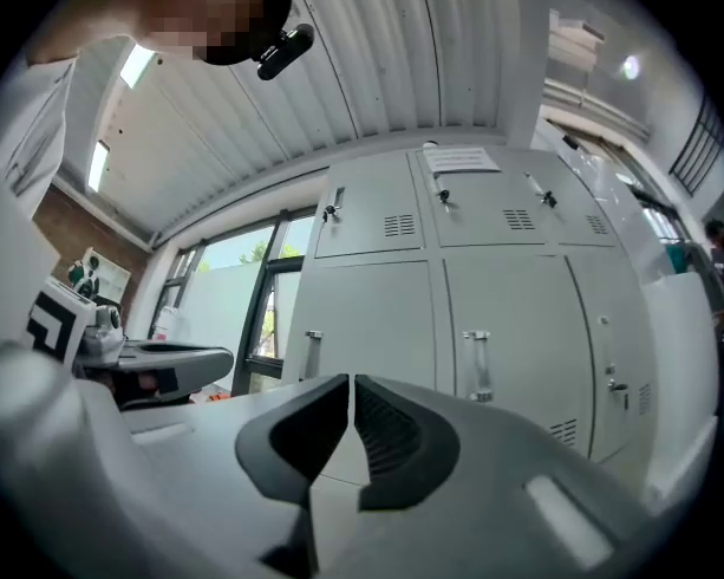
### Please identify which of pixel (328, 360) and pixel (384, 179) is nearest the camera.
pixel (328, 360)

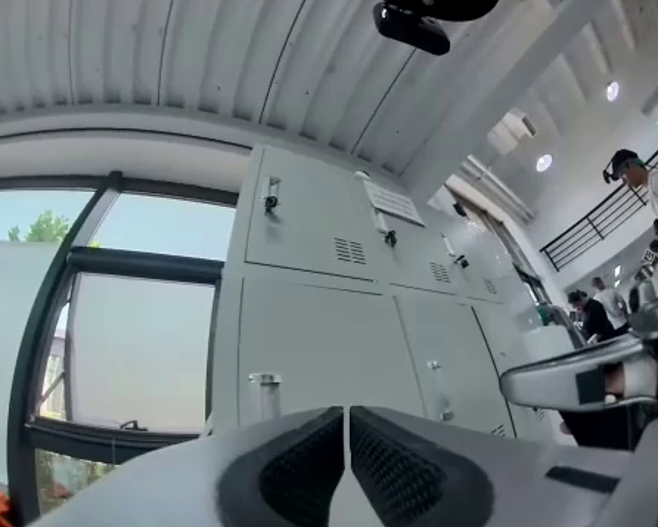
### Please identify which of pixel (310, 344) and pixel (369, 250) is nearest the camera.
pixel (310, 344)

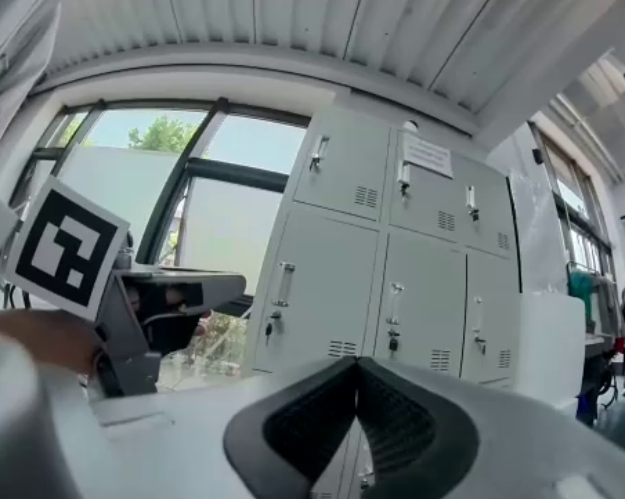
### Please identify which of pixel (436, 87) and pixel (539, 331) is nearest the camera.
pixel (539, 331)

